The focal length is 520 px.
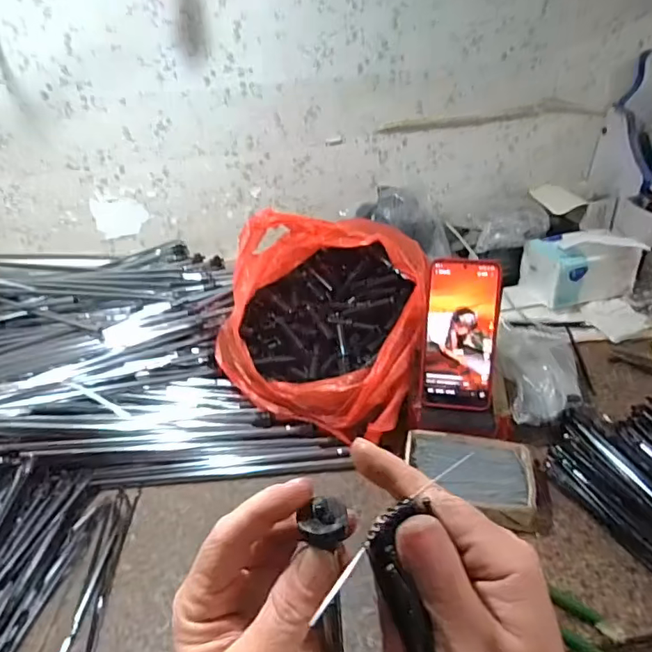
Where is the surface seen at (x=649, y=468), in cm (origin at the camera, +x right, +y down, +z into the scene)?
(34.9, 15.4, 56.0)

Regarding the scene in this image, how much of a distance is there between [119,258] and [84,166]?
0.557ft

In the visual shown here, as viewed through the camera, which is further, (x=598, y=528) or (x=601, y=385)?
(x=601, y=385)

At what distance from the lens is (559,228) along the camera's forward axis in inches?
34.74

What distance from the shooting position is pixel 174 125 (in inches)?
30.21

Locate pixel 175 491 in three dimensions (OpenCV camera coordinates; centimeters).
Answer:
(-16.8, 18.5, 58.0)

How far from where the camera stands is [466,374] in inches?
22.60

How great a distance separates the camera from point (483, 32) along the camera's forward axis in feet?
2.506

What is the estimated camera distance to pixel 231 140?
793 mm

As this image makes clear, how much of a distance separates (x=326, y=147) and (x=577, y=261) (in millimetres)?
416

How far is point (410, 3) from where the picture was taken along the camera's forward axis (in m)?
0.727

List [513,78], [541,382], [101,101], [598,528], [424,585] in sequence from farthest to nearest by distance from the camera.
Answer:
[513,78]
[101,101]
[541,382]
[598,528]
[424,585]

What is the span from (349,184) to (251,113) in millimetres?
192

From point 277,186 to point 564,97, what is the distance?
49.4 centimetres

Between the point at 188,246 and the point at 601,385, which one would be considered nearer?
the point at 601,385

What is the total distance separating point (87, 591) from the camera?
492 millimetres

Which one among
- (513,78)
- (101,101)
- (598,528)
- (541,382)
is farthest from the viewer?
(513,78)

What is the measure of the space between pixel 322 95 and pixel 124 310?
0.429 metres

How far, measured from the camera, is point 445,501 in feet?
0.678

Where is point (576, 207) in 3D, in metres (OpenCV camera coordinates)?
(0.426, -0.202, 0.877)

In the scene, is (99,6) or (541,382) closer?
(541,382)

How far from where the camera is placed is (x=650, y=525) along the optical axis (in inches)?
20.36

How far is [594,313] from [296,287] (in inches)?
17.64
